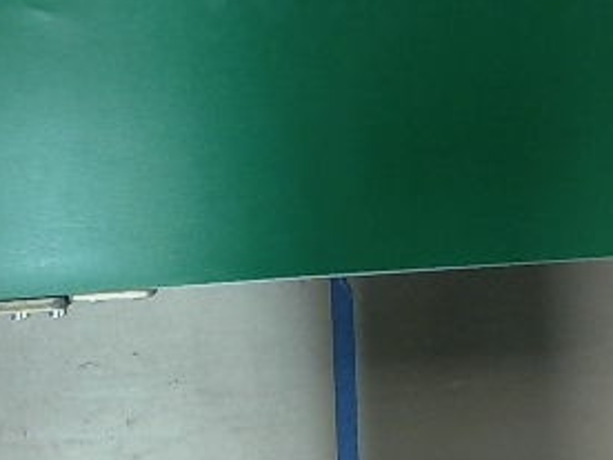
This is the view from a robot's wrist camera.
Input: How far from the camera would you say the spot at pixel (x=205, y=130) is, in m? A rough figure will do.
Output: ~0.39 m
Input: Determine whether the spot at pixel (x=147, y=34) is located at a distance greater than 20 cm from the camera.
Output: Yes
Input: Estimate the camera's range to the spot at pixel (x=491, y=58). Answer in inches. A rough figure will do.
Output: ~15 in
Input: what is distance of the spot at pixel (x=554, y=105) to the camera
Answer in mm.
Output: ~388 mm
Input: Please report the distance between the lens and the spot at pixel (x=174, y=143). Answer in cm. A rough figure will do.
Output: ~39 cm
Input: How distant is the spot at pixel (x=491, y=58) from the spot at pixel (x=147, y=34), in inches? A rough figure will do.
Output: ~5 in
